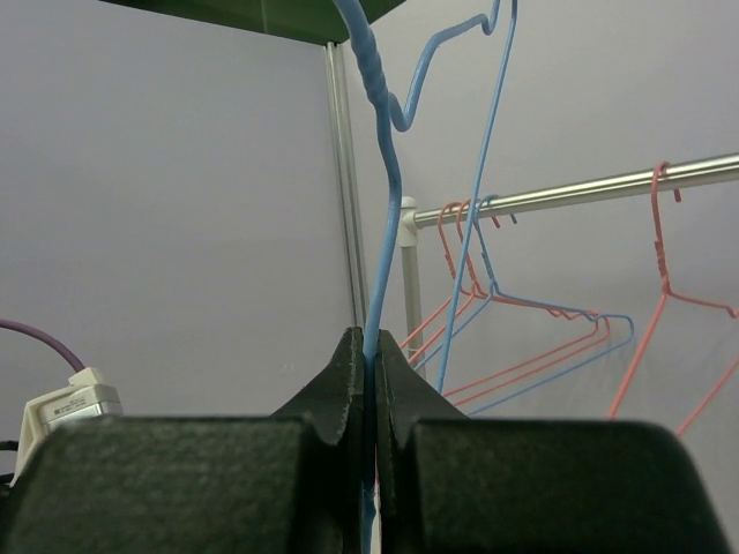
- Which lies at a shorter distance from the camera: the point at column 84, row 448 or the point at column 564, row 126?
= point at column 84, row 448
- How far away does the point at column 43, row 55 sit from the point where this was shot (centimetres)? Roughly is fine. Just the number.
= 65
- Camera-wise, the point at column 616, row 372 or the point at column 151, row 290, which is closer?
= point at column 616, row 372
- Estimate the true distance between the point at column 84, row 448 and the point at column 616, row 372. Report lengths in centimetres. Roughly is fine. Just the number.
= 68
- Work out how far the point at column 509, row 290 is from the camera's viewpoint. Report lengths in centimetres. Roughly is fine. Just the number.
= 72
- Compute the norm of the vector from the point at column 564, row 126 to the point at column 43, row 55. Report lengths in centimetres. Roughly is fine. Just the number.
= 75
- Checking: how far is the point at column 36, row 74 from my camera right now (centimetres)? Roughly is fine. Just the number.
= 64
